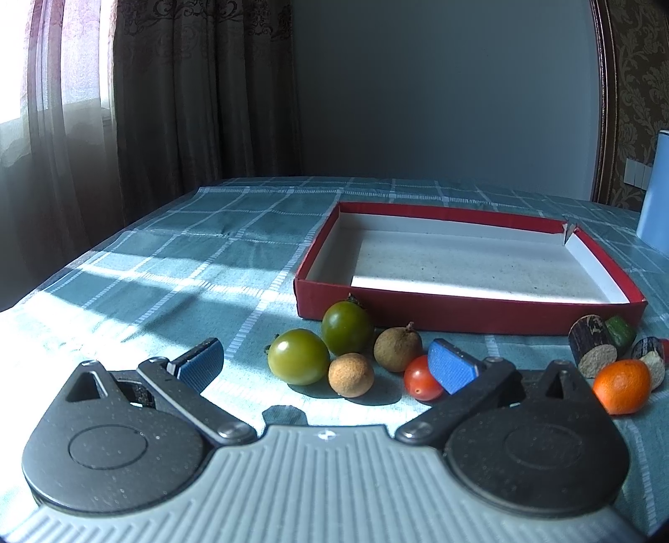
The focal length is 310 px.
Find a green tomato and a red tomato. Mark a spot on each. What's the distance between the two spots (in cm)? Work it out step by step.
Green tomato: pixel (298, 357), depth ~ 16.4 cm
Red tomato: pixel (421, 385), depth ~ 15.4 cm
Gap across the image ~ 6.8 cm
Depth gap = 16.4 - 15.4 = 1.0 cm
Total distance = sqrt(gap across the image**2 + depth gap**2) = sqrt(6.8**2 + 1.0**2) = 6.9 cm
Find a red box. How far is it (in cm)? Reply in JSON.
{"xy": [502, 272], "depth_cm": 28.0}
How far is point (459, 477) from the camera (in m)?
0.044
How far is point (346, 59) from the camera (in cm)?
107.3
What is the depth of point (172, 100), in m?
0.731
